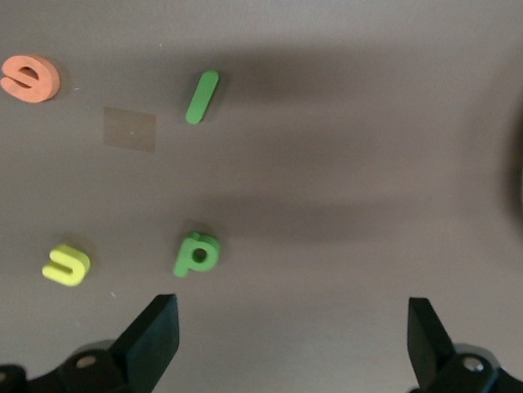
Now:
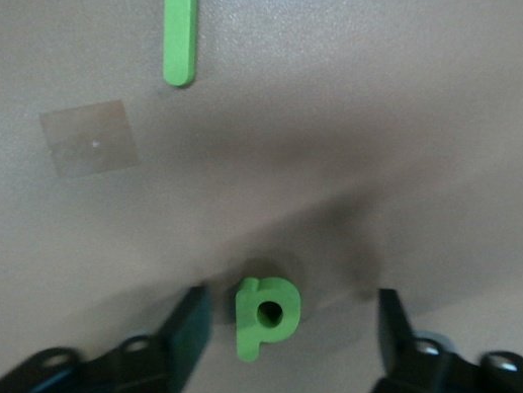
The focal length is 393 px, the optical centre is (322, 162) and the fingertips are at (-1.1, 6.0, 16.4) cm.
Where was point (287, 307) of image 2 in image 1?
[211, 254]
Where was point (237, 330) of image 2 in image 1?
[178, 258]
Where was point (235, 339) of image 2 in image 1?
[175, 263]
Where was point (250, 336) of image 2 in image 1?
[185, 263]
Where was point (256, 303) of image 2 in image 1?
[193, 247]
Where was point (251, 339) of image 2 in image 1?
[184, 265]
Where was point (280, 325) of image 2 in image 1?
[204, 263]
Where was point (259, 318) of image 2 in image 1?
[192, 256]
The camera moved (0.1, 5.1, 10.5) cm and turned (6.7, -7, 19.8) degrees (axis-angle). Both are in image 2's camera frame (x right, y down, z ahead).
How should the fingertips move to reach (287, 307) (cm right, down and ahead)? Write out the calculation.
Match in image 1: (211, 254)
Lens distortion: small
Without the rotation = (211, 254) rotated by (-6.7, 7, -19.8) degrees = (303, 326)
Parallax in y = 326 − 307 = 19 px
Pixels from centre = 326 − 162 = 164 px
Depth = (focal length × move down − pixels from centre × move ahead) / parallax = (393 × 5.1 − 164 × 10.5) / 19 = (2004.3 − 1722) / 19 = 282.3 / 19 = 14.9 cm
Right of the camera = (x − centre x) × depth / focal length = (287 − 322) × 14.9 / 393 = -1.3 cm
Down from the camera = (y − centre y) × depth / focal length = (307 − 162) × 14.9 / 393 = 5.5 cm
Offset = (right, down, depth) − fingertips = (-1.3, 5.5, 14.9) − (-1.1, 6.0, 16.4) = (-0.2, -0.5, -1.5) cm
If I closed now, would that point be between the fingertips? yes
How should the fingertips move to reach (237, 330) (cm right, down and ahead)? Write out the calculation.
Match in image 1: (178, 258)
Lens distortion: small
Without the rotation = (178, 258) rotated by (-6.7, 7, -19.8) degrees = (273, 340)
Parallax in x = 273 − 237 = 36 px
Pixels from centre = 273 − 322 = -49 px
Depth = (focal length × move right − pixels from centre × move ahead) / parallax = (393 × 0.1 − (-49) × 10.5) / 36 = (39.3 − (-514.5)) / 36 = 553.8 / 36 = 15.4 cm
Right of the camera = (x − centre x) × depth / focal length = (237 − 322) × 15.4 / 393 = -3.3 cm
Down from the camera = (y − centre y) × depth / focal length = (330 − 162) × 15.4 / 393 = 6.6 cm
Offset = (right, down, depth) − fingertips = (-3.3, 6.6, 15.4) − (-1.1, 6.0, 16.4) = (-2.2, 0.6, -1.0) cm
If I closed now, would that point be between the fingertips? maybe
